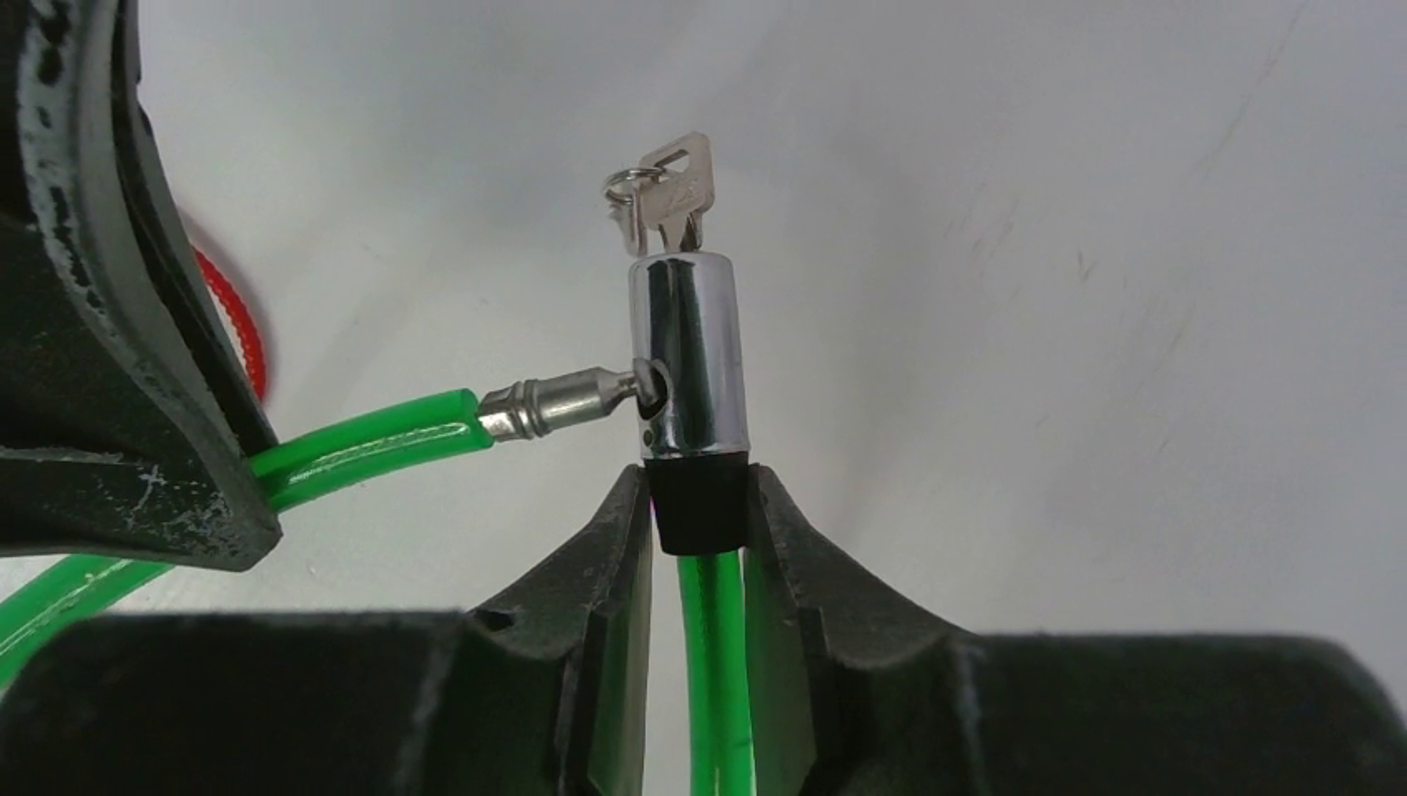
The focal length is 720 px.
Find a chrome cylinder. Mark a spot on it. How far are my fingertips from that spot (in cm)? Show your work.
Where the fingertips would meet: pixel (701, 479), depth ≈ 14.9 cm
Chrome cylinder: pixel (681, 281), depth ≈ 13.7 cm
Ahead = object depth - fingertip depth = 13.7 - 14.9 = -1.2 cm
Right of the fingertips ≈ -0.4 cm
Down from the fingertips ≈ -3.9 cm
Total distance = √(ahead² + right² + down²) = √((-1.2)² + (-0.4)² + (-3.9)²) = 4.1 cm
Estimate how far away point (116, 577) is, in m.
0.133
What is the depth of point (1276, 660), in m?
0.033
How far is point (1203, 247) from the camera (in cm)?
29.2
